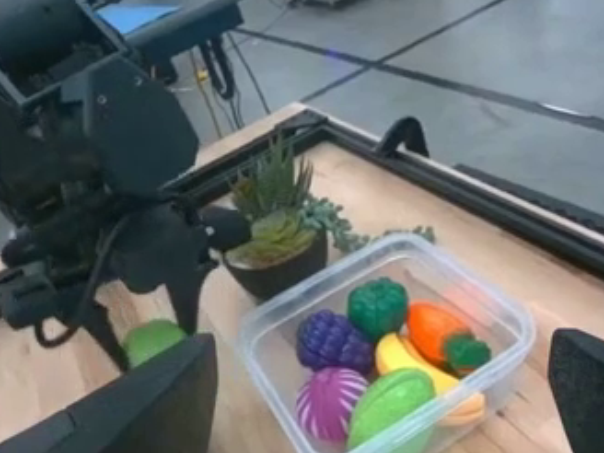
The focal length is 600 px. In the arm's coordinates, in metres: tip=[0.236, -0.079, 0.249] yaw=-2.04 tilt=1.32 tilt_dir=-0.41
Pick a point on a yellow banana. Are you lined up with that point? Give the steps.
Yellow banana: pixel (404, 358)
Where the gripper would land, going straight down: below the image
Error right in the image ≈ -0.016 m
Error up in the image ≈ 0.225 m
Image right, in the arm's axes = (cos(yaw), sin(yaw)) = (cos(-2.04), sin(-2.04)) = (-0.452, -0.892)
Image up, in the arm's axes = (-sin(yaw), cos(yaw)) = (0.892, -0.452)
Move = error right × image right + error up × image up = -0.016 × (-0.452, -0.892) + 0.225 × (0.892, -0.452) = (0.208, -0.087) m
Target = tip + move = (0.236, -0.079) + (0.208, -0.087) = (0.444, -0.166) m
Length of the move = √(0.208² + (-0.087)²) = 0.225 m
Lined up (within 0.02 m)? 0.225 ≥ 0.02, so no
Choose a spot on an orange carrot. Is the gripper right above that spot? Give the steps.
Orange carrot: pixel (437, 325)
Where the gripper would land, going straight down: below the image
Error right in the image ≈ 0.013 m
Error up in the image ≈ 0.245 m
Image right, in the arm's axes = (cos(yaw), sin(yaw)) = (cos(-2.04), sin(-2.04)) = (-0.452, -0.892)
Image up, in the arm's axes = (-sin(yaw), cos(yaw)) = (0.892, -0.452)
Move = error right × image right + error up × image up = 0.013 × (-0.452, -0.892) + 0.245 × (0.892, -0.452) = (0.213, -0.122) m
Target = tip + move = (0.236, -0.079) + (0.213, -0.122) = (0.449, -0.201) m
Length of the move = √(0.213² + (-0.122)²) = 0.245 m
Lined up (within 0.02 m)? 0.245 ≥ 0.02, so no
